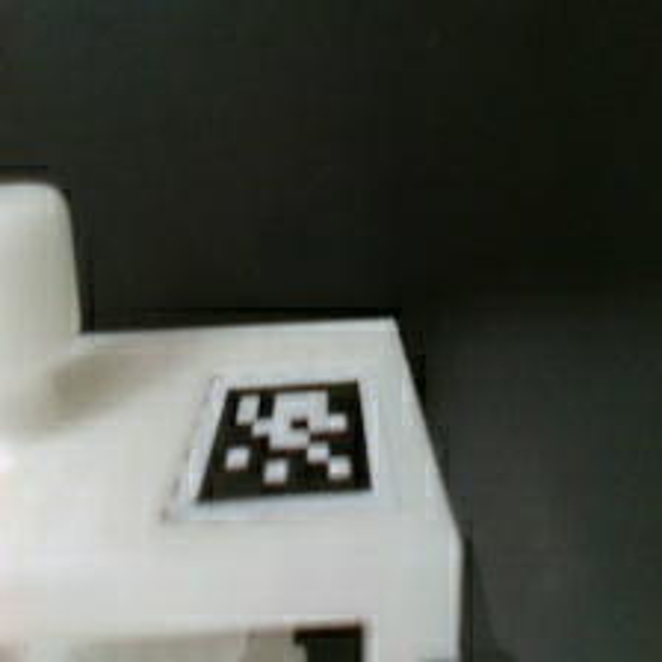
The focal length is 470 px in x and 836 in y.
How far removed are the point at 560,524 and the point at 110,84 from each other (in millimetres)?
104

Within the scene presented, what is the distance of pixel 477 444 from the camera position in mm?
98

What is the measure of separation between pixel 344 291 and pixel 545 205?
0.040 metres

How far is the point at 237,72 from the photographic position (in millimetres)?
86

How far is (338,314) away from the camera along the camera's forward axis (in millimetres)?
94

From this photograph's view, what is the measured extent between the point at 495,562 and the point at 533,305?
3.3cm

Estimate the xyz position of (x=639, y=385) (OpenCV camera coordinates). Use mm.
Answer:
(63, 7, 97)

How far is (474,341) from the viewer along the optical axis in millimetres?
95

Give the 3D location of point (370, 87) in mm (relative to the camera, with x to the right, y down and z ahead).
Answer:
(7, -25, 87)

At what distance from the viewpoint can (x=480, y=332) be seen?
0.095 metres

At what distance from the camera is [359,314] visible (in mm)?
94

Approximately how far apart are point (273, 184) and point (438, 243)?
0.033m

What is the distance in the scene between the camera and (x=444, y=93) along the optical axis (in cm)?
8.8

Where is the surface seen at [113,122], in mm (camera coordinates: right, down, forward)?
(-41, -21, 87)

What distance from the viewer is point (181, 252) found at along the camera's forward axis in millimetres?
91

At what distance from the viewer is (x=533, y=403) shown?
0.319ft

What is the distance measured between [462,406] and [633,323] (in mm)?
36

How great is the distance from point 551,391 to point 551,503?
0.014 meters
